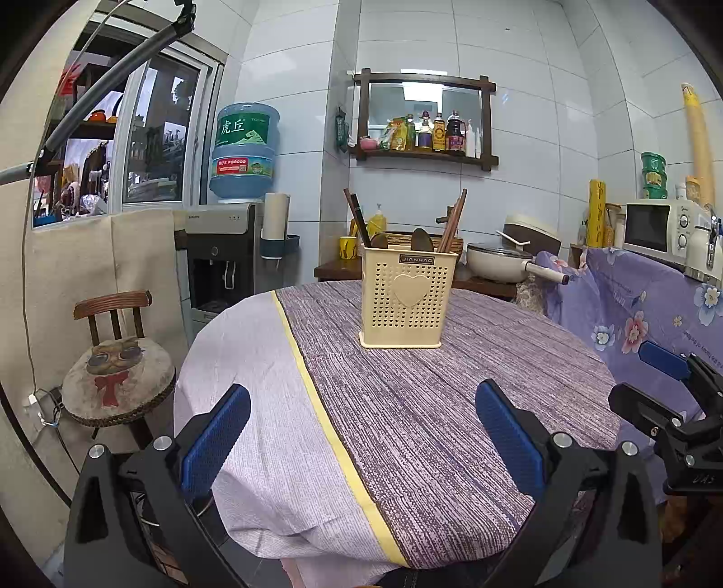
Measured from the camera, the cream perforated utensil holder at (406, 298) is 40.9 cm away.
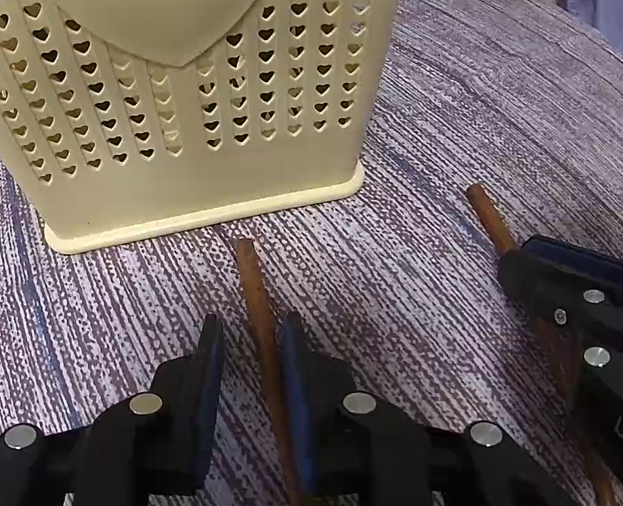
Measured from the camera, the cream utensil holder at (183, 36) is 8.9 cm away.
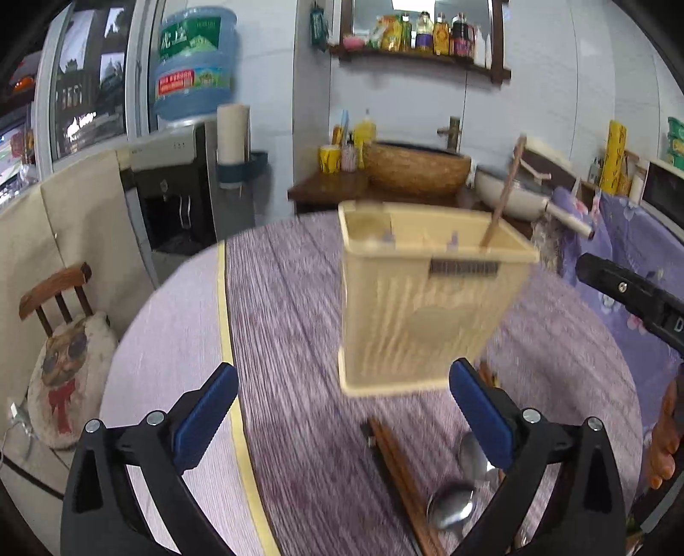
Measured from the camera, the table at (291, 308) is 32.6 cm away.
